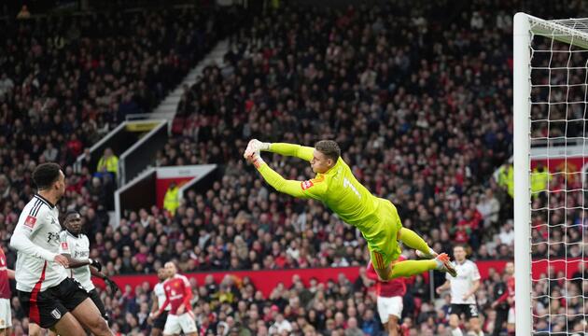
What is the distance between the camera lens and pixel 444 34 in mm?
28953

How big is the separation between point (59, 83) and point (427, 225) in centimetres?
1385

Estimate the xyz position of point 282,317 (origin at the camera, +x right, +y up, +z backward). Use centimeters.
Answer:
(-23, -297, -2142)

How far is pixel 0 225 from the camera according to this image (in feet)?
88.4

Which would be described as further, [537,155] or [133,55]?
[133,55]

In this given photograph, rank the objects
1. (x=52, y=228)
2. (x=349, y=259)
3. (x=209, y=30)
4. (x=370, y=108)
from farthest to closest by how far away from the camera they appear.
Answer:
(x=209, y=30), (x=370, y=108), (x=349, y=259), (x=52, y=228)

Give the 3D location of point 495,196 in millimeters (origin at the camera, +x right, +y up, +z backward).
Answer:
(4475, -633, -24047)

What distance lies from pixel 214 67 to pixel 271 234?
790 cm

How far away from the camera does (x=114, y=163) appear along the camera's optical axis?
29.4m

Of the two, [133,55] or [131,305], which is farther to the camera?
[133,55]

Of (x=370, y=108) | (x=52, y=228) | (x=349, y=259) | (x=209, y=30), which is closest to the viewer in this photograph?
(x=52, y=228)

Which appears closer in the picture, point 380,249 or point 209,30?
point 380,249

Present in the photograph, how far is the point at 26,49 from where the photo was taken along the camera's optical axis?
33.8 m

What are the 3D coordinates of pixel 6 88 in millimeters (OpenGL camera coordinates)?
(-8724, 2418, -32750)

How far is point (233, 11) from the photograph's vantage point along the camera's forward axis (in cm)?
3316

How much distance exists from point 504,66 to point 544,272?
26.6 feet

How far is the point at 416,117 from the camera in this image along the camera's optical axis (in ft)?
89.1

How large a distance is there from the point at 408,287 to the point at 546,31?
11755 millimetres

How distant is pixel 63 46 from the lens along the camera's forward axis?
33.6 m

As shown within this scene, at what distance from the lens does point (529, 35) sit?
9.95m

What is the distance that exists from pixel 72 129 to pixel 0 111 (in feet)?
8.81

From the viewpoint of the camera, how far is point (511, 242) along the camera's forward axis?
22.6 metres

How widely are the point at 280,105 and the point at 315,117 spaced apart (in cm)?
115
